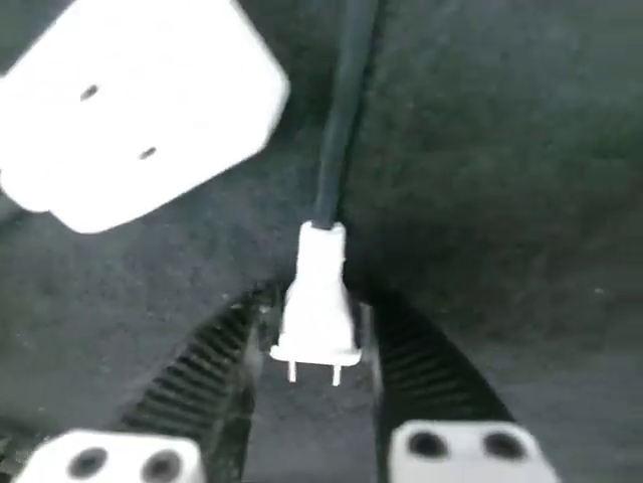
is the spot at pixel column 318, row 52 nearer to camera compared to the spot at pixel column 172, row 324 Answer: yes
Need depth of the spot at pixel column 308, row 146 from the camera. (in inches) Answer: ~3.5 in
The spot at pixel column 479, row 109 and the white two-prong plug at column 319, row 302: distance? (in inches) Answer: ~2.1 in
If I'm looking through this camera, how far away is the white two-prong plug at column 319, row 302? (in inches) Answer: ~4.1 in
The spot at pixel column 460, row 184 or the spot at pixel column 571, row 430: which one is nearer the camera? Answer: the spot at pixel column 460, row 184
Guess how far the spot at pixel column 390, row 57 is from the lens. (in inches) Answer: ~2.9 in
